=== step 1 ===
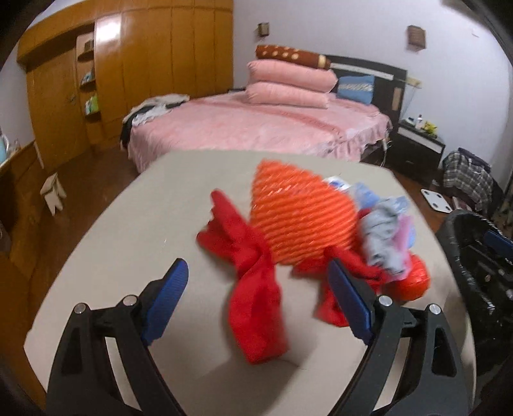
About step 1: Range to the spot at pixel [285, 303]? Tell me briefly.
The depth of the spot at pixel [285, 303] is 174 millimeters.
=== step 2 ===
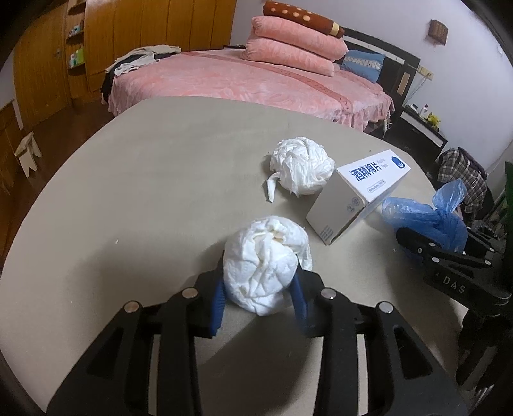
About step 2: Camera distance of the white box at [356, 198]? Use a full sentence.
The camera is separated from the white box at [356, 198] by 108 millimeters.
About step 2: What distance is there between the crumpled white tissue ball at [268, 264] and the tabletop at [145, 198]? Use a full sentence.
The vector from the crumpled white tissue ball at [268, 264] to the tabletop at [145, 198] has a length of 120 millimeters.
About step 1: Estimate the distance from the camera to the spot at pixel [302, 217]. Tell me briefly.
The depth of the spot at pixel [302, 217] is 176 millimeters.
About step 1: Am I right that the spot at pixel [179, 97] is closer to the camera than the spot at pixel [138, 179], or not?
no
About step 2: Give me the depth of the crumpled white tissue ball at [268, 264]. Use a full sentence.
The depth of the crumpled white tissue ball at [268, 264] is 90 millimeters.
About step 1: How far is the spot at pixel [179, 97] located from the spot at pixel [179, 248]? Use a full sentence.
The vector from the spot at pixel [179, 97] to the spot at pixel [179, 248] has a length of 1807 millimeters.
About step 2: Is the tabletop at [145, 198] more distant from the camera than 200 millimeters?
no
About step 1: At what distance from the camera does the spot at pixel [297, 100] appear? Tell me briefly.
The depth of the spot at pixel [297, 100] is 1186 millimeters.
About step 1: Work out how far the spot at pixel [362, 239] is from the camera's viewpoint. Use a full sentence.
The distance from the camera to the spot at pixel [362, 239] is 172 millimeters.
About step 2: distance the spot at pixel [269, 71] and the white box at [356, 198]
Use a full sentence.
From the spot at pixel [269, 71] to the white box at [356, 198] it is 924 millimeters.
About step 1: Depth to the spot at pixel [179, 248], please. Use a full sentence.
From where the picture was taken, the spot at pixel [179, 248] is about 226 millimeters away.
